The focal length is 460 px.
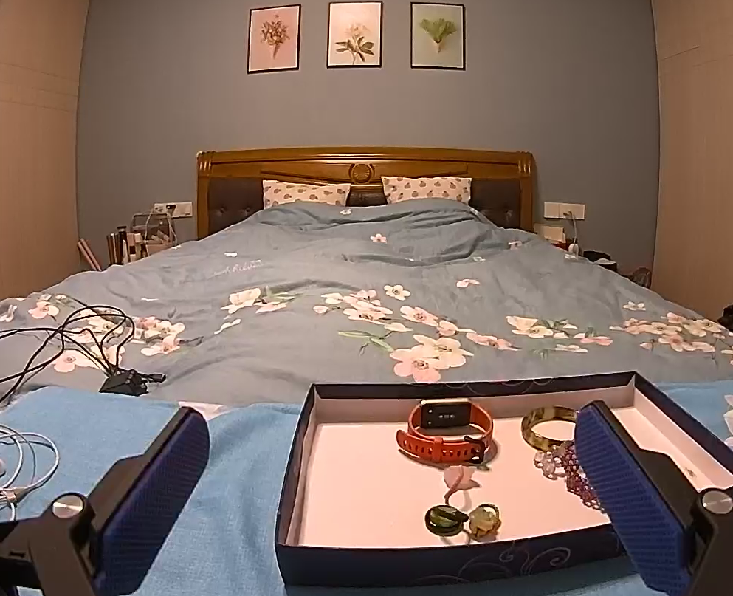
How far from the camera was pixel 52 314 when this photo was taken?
852 millimetres

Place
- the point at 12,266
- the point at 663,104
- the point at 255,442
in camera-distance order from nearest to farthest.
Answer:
the point at 255,442
the point at 12,266
the point at 663,104

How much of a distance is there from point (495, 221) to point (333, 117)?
1.010 meters

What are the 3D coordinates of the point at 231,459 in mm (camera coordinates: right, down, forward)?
(-99, 117, 306)

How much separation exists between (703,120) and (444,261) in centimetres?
166.4

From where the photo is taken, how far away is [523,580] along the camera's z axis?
19.6cm

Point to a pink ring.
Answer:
(460, 479)

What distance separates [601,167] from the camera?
7.394ft

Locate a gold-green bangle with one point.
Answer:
[549, 425]

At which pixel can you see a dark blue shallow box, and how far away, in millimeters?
[446, 564], 194 millimeters

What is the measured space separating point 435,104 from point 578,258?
121.1 centimetres

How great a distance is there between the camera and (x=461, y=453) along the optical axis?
0.303 metres

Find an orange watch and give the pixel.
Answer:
(449, 431)

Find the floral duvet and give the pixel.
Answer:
(387, 306)

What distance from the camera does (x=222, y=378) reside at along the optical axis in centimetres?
56.2

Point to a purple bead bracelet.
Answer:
(571, 468)

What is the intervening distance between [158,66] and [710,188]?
122.53 inches

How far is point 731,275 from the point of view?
164.1 cm

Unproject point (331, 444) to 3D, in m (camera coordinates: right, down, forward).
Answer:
(-0.028, 0.112, 0.334)

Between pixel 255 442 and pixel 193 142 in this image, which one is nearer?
pixel 255 442

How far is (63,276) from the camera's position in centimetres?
237.5

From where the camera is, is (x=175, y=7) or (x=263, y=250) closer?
(x=263, y=250)

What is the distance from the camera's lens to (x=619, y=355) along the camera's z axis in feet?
2.267
